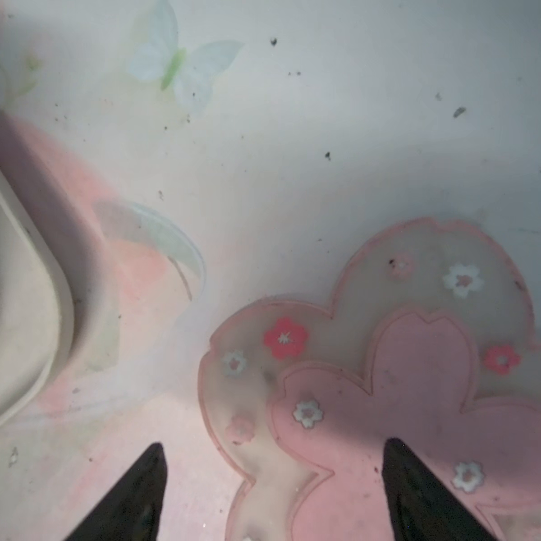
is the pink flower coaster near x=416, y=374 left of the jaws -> No
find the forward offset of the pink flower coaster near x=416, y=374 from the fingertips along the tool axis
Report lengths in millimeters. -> 23 millimeters
